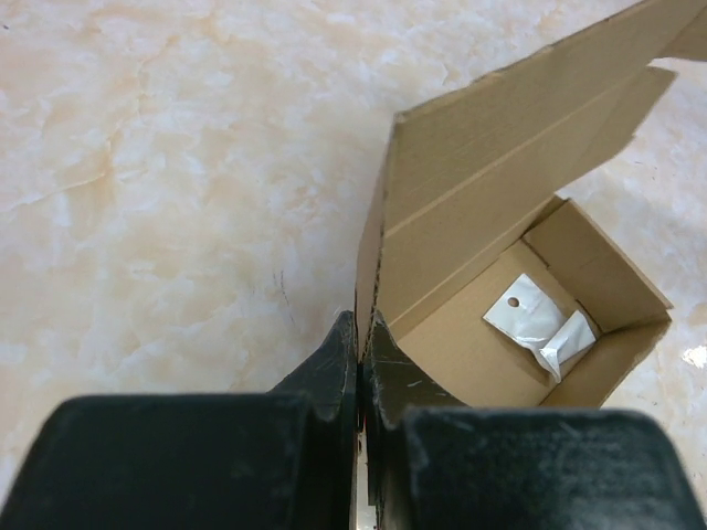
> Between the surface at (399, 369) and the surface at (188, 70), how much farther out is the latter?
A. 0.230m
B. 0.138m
A.
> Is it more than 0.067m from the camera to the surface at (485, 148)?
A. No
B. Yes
B.
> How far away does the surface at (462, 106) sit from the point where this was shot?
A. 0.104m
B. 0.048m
A.
